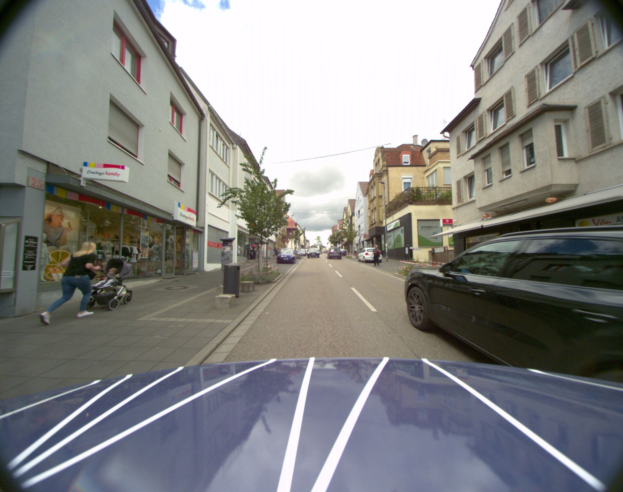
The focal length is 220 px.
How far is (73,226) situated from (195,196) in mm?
6497

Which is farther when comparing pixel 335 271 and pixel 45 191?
pixel 335 271

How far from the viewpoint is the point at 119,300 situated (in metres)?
5.41

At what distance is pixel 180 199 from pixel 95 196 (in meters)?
5.55

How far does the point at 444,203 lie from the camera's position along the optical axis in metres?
20.6

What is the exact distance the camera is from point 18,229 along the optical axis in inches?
182

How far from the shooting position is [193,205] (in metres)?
12.7

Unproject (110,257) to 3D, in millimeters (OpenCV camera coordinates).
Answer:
(-7325, 343, 7910)

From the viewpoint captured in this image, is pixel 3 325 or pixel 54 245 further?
pixel 54 245

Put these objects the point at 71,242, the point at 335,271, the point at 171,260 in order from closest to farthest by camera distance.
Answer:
the point at 71,242, the point at 171,260, the point at 335,271

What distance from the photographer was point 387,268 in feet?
55.6

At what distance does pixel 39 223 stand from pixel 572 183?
50.7 ft

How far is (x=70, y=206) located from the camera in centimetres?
683

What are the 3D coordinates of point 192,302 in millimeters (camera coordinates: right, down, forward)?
(-3640, 1623, 6605)

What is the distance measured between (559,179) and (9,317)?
50.7ft

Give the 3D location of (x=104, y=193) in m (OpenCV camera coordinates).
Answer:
(-6.34, -1.67, 6.67)

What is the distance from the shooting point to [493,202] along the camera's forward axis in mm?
10006

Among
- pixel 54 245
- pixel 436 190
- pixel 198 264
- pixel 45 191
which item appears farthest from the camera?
pixel 436 190

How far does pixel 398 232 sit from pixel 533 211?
48.0 feet

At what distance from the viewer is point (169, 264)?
33.2 feet

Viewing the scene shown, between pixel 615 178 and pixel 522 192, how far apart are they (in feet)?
7.24

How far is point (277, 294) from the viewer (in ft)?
26.2

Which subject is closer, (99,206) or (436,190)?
(99,206)
